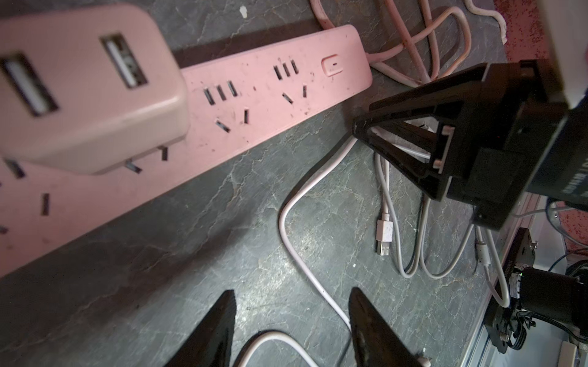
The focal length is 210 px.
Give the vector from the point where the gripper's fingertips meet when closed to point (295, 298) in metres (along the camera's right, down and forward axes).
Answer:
(0.003, 0.030, 0.058)

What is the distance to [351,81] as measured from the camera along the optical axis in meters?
0.147

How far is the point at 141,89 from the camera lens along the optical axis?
5.0cm

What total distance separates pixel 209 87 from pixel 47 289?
11.3 centimetres

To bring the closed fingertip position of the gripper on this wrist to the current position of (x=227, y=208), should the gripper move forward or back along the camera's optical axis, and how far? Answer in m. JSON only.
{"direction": "forward", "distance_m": 0.036}

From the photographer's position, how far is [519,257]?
1.133 ft

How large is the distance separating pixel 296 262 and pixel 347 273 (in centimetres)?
5.3

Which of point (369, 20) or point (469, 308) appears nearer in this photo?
point (369, 20)

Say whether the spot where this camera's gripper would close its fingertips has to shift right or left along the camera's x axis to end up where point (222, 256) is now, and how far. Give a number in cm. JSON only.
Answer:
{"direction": "left", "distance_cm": 4.3}

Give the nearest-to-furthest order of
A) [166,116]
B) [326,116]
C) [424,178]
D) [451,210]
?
1. [166,116]
2. [424,178]
3. [326,116]
4. [451,210]

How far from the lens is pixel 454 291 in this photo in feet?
0.869

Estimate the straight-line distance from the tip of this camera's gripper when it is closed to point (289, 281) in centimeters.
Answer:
5.9

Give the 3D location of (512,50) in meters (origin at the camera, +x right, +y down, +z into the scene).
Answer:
(0.445, -0.249, 0.416)

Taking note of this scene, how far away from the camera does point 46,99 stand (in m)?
0.043

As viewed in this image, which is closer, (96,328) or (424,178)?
(96,328)

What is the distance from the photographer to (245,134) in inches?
4.29

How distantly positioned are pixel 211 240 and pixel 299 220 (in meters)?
0.063

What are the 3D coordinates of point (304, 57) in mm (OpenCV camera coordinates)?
(8, -73, 128)

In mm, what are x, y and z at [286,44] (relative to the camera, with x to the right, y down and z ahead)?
(-3, -76, 123)

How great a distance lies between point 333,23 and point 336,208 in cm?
14.9

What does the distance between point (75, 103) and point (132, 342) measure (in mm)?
118

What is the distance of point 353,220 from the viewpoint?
0.602 feet

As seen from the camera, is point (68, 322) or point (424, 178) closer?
point (68, 322)

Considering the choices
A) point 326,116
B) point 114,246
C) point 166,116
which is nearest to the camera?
point 166,116

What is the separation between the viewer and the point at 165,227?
115mm

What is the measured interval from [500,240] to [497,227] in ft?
1.091

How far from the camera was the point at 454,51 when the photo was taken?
0.279m
